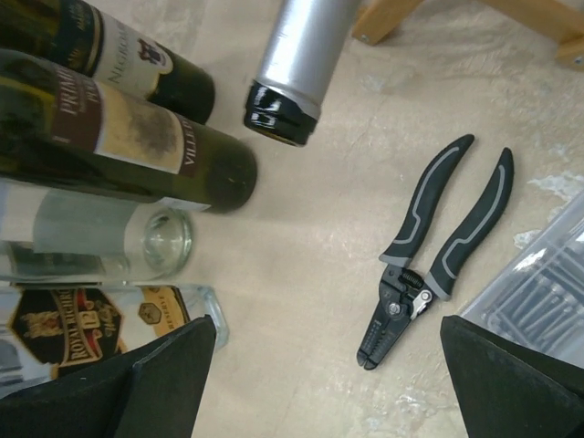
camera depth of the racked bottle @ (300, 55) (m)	0.144
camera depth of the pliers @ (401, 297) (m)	0.267
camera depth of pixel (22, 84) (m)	0.223
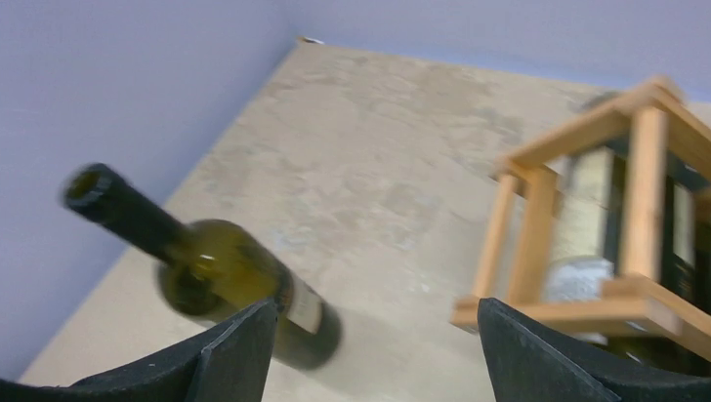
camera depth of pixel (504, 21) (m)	0.520
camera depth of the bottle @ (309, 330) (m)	0.377
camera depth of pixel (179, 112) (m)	0.663
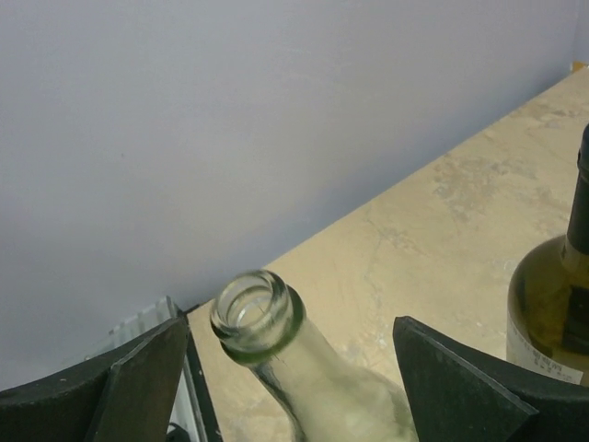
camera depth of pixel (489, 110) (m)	0.625
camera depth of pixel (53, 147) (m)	0.419
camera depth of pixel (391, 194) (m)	0.571
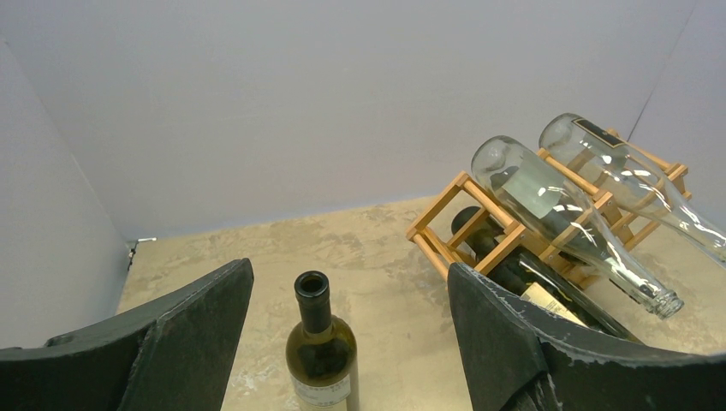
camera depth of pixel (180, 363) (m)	0.091
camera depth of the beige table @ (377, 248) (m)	0.741
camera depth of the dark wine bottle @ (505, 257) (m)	0.456
